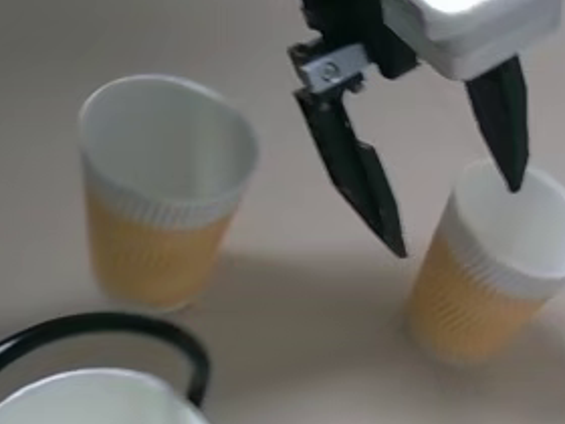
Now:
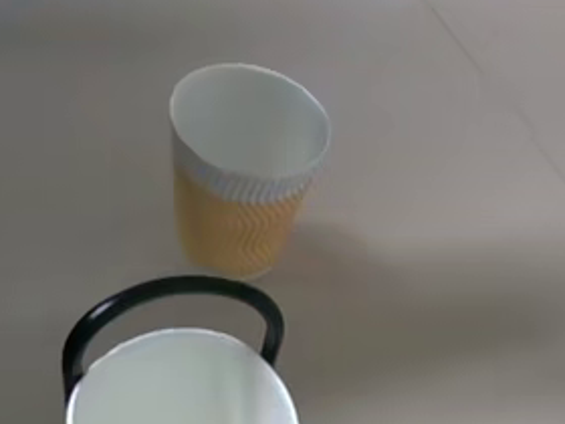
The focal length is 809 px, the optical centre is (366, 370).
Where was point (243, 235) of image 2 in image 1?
[162, 263]
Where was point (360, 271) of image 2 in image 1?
[290, 296]
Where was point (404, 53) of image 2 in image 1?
hidden
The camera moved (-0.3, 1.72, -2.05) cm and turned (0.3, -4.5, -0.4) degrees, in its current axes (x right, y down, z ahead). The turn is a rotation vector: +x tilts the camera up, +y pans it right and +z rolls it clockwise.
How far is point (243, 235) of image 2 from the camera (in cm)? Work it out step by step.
Match in image 1: (162, 263)
Lens distortion: small
With the camera's turn undone = (162, 263) rotated by (-0.3, 4.5, 0.4) degrees = (229, 268)
Shift in y = 268 - 235 = 33 px
Pixels from centre = 268 - 370 = -102 px
Depth = (focal length * move down - pixels from centre * move ahead) / shift = (809 * 1.72 - (-102) * (-2.05)) / 33 = (1391.48 - 209.1) / 33 = 1182.38 / 33 = 35.8 cm
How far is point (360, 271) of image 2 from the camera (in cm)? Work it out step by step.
Match in image 1: (290, 296)
Lens distortion: small
With the camera's turn undone = (290, 296) rotated by (-0.3, 4.5, 0.4) degrees = (354, 300)
Shift in y = 300 - 271 = 29 px
Pixels from centre = 300 - 370 = -70 px
Depth = (focal length * move down - pixels from centre * move ahead) / shift = (809 * 1.72 - (-70) * (-2.05)) / 29 = (1391.48 - 143.5) / 29 = 1247.98 / 29 = 43.0 cm
